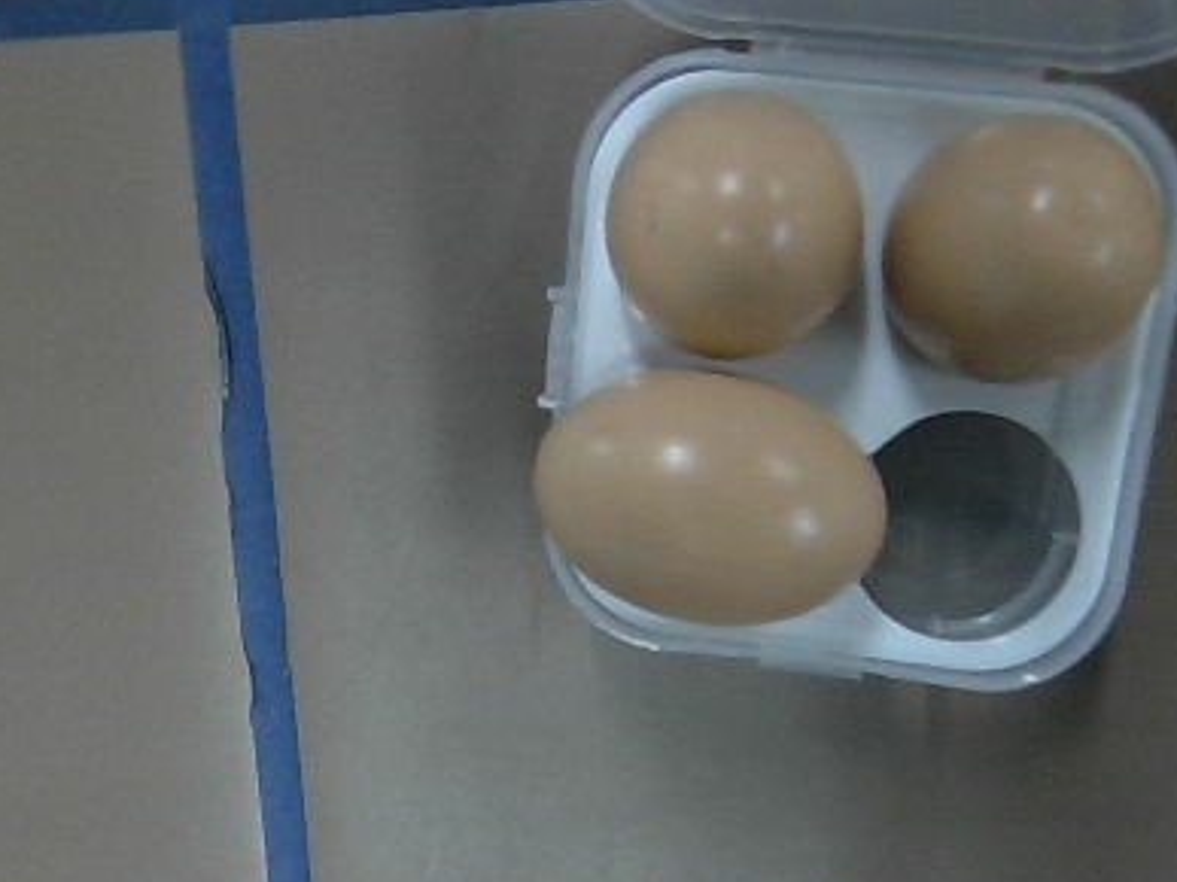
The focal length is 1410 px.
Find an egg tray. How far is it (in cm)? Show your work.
Position in the image: (1014, 482)
Opposite edges: (556, 326), (1156, 406)
Apparent size = sqrt((1156 - 556)^2 + (406 - 326)^2) = 605 px
Real size ≈ 10.5 cm
Depth = focal length * real size / apparent size = 1410 * 10.5 / 605 = 24.5 cm
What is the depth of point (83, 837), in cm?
31.3
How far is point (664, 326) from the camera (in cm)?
22.5
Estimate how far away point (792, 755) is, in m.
0.291
